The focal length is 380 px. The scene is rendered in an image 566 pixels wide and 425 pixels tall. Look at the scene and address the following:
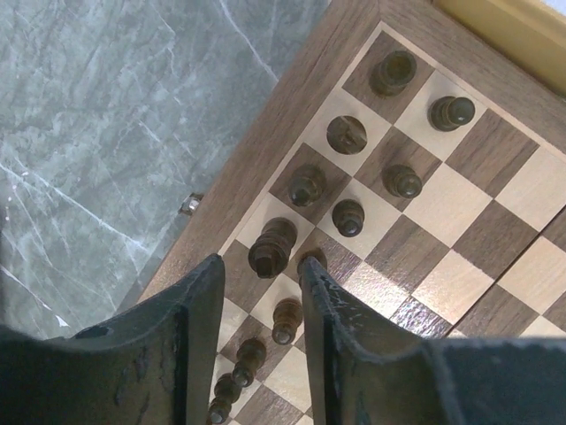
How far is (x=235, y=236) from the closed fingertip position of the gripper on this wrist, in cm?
5.5

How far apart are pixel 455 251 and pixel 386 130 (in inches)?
2.72

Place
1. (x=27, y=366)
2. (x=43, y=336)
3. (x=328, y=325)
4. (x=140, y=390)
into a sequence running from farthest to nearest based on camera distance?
(x=43, y=336) > (x=328, y=325) > (x=140, y=390) > (x=27, y=366)

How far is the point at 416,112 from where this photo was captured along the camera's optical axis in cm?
17.9

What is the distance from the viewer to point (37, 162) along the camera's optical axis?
0.761 ft

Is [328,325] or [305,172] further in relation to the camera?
[305,172]

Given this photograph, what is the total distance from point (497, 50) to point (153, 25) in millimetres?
175

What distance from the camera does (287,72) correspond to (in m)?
0.182

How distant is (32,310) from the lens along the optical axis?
253 mm

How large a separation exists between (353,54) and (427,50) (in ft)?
0.109

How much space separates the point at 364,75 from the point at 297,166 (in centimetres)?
5.3

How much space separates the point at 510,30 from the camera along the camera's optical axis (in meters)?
0.156

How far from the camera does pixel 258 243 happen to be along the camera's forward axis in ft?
0.520

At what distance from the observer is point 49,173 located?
23.2cm

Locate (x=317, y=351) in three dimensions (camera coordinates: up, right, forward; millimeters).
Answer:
(-40, 10, 110)

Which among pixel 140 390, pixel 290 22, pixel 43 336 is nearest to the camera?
pixel 140 390

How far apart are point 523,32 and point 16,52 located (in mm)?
262

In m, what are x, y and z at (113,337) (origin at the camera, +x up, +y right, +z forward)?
(-0.023, -0.031, 0.070)

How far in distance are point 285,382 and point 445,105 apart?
164 mm

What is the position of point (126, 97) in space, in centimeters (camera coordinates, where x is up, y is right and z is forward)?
(6.6, -9.0, 21.8)

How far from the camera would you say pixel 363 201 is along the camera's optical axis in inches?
7.47

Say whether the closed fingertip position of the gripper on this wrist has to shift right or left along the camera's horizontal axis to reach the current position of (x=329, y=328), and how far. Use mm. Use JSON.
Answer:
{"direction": "right", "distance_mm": 19}

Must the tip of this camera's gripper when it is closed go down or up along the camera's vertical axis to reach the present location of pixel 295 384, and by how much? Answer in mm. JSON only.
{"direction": "down", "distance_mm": 78}

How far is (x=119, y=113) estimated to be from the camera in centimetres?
22.0

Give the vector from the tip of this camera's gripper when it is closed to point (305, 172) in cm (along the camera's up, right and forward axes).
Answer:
(3.7, 1.8, 2.9)

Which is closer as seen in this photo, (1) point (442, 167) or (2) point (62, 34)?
(1) point (442, 167)

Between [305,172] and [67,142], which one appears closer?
[305,172]
